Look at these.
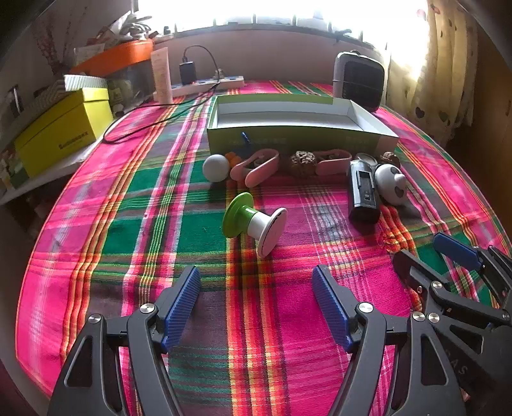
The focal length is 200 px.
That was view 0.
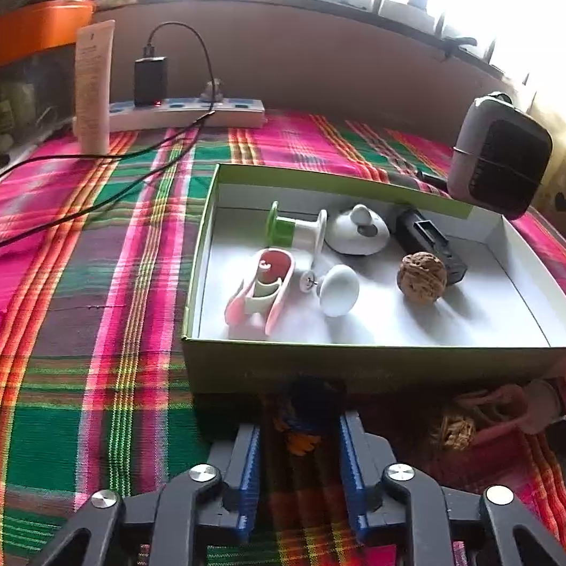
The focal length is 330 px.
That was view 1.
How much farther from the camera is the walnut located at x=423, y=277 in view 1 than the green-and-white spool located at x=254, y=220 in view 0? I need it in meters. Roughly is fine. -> 0.05
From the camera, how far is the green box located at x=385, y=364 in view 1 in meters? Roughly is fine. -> 0.12
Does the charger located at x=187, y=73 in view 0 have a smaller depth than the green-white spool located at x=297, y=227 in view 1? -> no
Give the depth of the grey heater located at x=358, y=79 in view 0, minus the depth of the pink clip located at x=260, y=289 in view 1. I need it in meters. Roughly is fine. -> 0.14
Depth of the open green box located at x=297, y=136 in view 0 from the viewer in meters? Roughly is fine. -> 0.19
